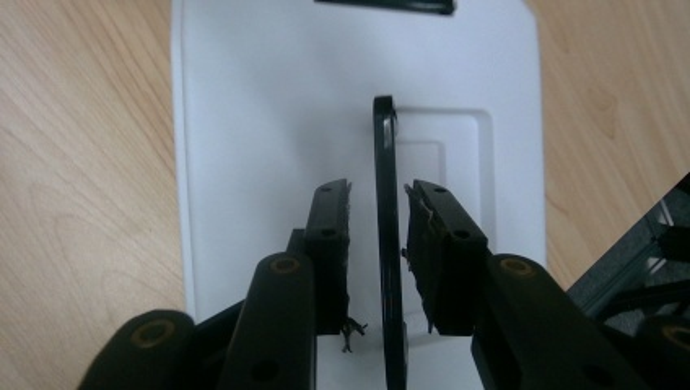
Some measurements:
camera-to-spot at pixel (231, 25) distance ... 5.4 inches.
real distance the spot at pixel (397, 80) to the spot at pixel (373, 72) ... 0.5 inches.
camera depth of the spot at pixel (397, 80) ... 6.3 inches.
further back: the spot at pixel (472, 160) or the spot at pixel (116, 156) ... The spot at pixel (472, 160).
